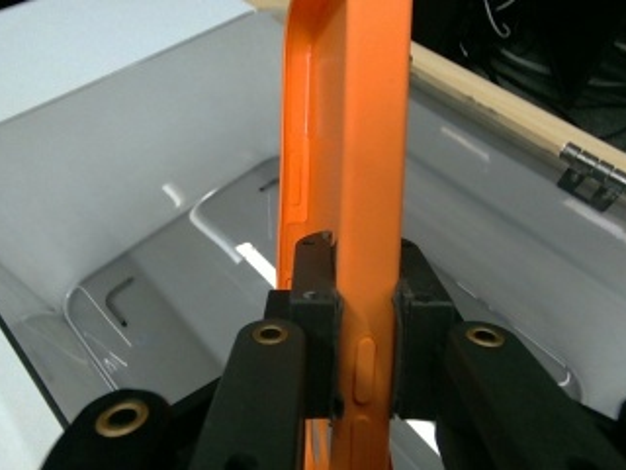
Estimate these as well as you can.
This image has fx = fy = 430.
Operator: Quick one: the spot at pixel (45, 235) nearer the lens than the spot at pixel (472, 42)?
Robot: Yes
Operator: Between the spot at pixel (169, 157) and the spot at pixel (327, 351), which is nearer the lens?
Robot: Comparing the spot at pixel (327, 351) and the spot at pixel (169, 157), the smaller distance from the camera belongs to the spot at pixel (327, 351).
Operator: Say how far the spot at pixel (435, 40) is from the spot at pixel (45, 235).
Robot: The real-world distance between the spot at pixel (435, 40) and the spot at pixel (45, 235) is approximately 136.1 centimetres.
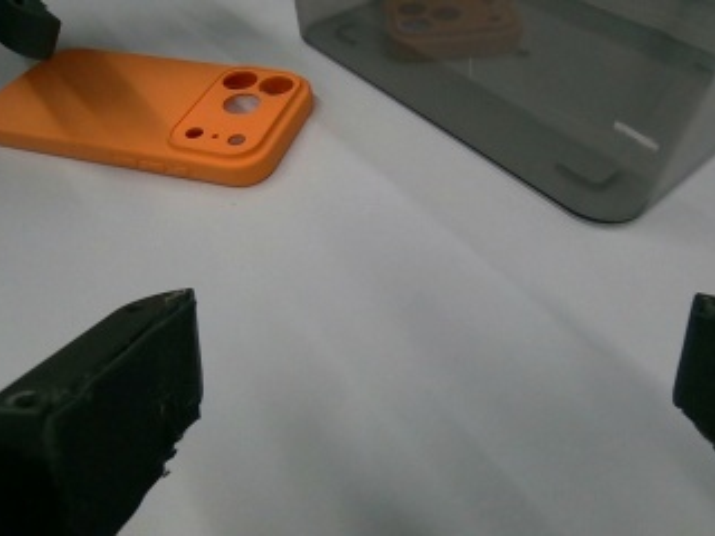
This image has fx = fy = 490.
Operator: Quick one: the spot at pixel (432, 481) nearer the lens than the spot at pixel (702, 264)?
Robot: Yes
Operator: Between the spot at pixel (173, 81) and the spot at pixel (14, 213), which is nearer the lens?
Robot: Comparing the spot at pixel (14, 213) and the spot at pixel (173, 81), the smaller distance from the camera belongs to the spot at pixel (14, 213).
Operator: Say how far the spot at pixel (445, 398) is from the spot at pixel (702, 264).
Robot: The real-world distance between the spot at pixel (445, 398) and the spot at pixel (702, 264) is approximately 11.0 centimetres.
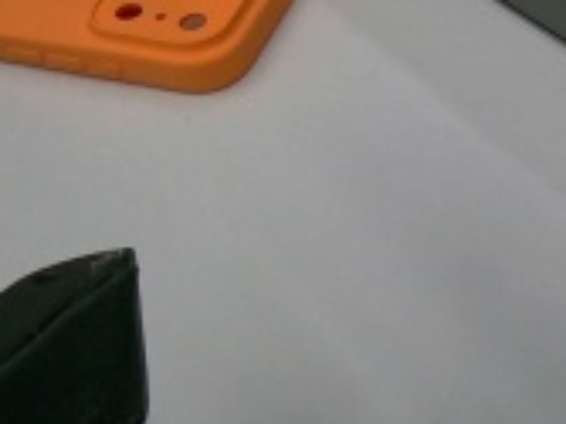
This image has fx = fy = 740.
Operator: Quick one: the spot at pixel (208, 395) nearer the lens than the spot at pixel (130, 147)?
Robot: Yes
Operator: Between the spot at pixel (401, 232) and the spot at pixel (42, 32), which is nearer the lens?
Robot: Comparing the spot at pixel (42, 32) and the spot at pixel (401, 232), the smaller distance from the camera belongs to the spot at pixel (401, 232).
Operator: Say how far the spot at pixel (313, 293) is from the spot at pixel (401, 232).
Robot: The real-world distance between the spot at pixel (313, 293) and the spot at pixel (401, 232) is approximately 2.6 centimetres.
